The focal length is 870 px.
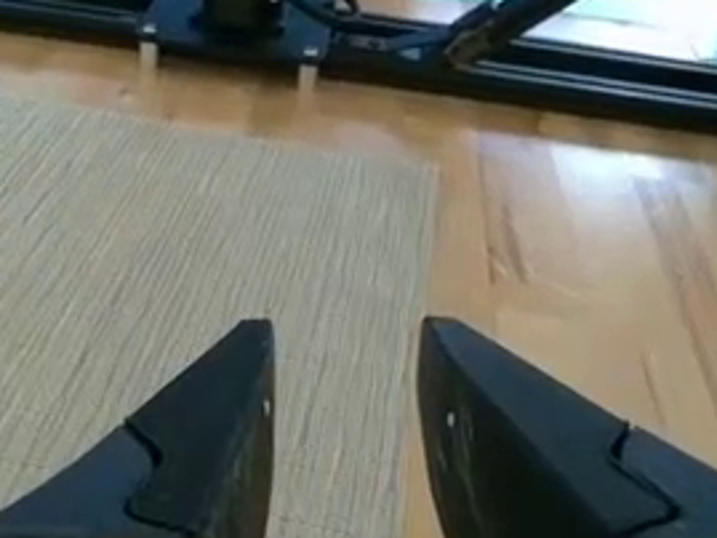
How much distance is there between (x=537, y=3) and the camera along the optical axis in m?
0.548

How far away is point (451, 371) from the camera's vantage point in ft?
0.309

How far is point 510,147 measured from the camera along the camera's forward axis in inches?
21.53

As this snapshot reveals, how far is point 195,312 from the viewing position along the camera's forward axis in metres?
0.395

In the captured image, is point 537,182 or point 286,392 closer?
point 286,392

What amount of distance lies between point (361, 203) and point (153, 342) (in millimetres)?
153

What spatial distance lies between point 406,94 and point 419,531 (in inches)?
13.01

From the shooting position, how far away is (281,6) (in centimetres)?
57.0

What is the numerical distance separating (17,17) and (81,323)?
292 mm

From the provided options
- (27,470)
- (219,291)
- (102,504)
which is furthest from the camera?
(219,291)

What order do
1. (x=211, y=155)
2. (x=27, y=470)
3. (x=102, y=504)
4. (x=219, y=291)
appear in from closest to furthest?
(x=102, y=504), (x=27, y=470), (x=219, y=291), (x=211, y=155)

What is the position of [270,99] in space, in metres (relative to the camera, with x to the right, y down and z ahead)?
(-0.058, -0.110, 0.551)

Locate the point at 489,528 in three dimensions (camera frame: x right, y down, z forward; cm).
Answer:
(1.2, 2.5, 8.5)

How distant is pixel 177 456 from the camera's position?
0.226ft

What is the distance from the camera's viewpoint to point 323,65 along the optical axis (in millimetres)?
573

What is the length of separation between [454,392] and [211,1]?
506 mm

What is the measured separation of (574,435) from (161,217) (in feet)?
1.266

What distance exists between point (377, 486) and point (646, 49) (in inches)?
16.75

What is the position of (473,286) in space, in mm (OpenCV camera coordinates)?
(55, 8, 438)

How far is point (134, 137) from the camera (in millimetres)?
493

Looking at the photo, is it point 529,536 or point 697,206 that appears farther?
point 697,206

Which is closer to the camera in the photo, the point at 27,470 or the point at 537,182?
the point at 27,470

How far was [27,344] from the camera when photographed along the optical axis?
1.193 feet
